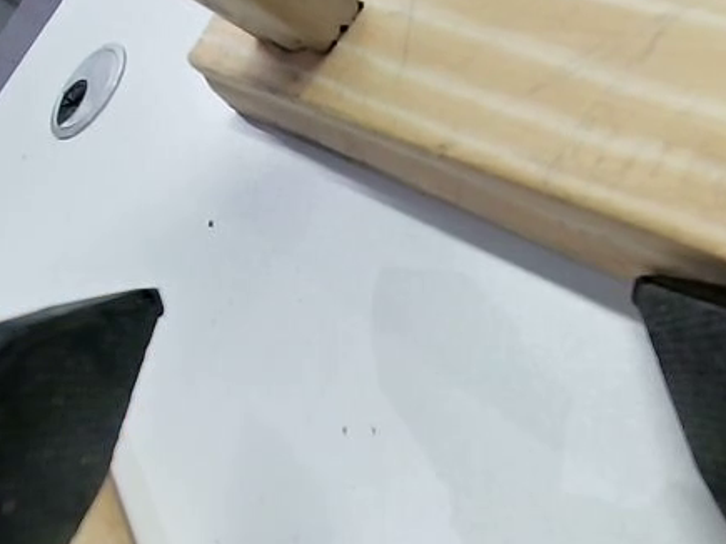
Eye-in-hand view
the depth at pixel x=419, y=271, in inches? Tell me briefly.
From the viewpoint of this photo, pixel x=419, y=271 is 5.1 in away.
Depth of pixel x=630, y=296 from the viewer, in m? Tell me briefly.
The estimated depth of pixel x=630, y=296 from the camera is 0.103 m.
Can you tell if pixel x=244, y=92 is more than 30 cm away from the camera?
Nope.
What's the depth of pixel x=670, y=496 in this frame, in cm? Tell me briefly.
Relative to the camera, pixel x=670, y=496 sits at a depth of 8.9 cm.
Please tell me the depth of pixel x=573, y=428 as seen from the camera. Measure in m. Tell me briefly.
The camera is separated from pixel x=573, y=428 by 0.100 m.
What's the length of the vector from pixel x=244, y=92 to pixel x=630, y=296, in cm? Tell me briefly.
Between pixel x=244, y=92 and pixel x=630, y=296, the distance is 12.3 cm.
